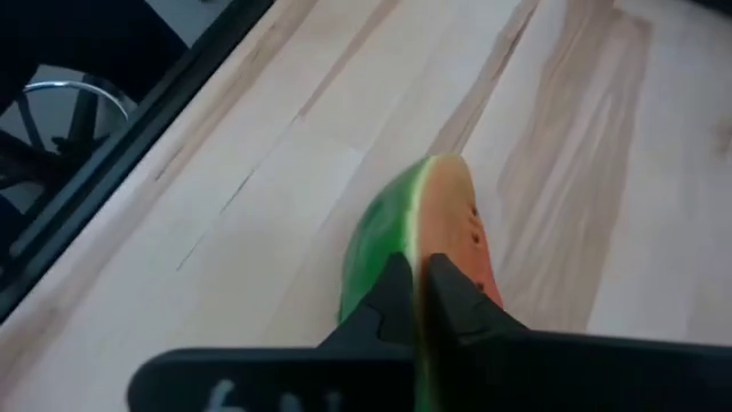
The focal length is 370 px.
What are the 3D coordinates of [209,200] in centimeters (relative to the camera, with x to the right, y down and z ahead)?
(-7.8, -0.3, 18.2)

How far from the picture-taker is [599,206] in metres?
0.192

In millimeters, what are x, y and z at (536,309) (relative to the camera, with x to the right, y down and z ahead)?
(80, 48, 174)

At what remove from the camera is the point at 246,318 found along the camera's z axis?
0.545ft

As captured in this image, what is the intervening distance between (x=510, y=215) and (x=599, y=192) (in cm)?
5.2

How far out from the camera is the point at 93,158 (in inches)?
7.22

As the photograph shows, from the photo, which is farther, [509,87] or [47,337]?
[509,87]

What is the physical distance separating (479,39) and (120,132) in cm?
20.7

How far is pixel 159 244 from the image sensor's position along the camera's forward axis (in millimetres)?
174

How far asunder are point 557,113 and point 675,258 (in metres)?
0.095

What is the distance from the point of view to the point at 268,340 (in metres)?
0.163

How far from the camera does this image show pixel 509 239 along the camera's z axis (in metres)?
0.184

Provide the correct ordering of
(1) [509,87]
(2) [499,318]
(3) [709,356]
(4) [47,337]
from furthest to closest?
(1) [509,87] > (4) [47,337] > (2) [499,318] > (3) [709,356]

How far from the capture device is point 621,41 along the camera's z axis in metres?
0.226

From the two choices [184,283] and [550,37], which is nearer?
[184,283]

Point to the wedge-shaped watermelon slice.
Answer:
(426, 245)

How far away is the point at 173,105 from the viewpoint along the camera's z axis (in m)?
0.196
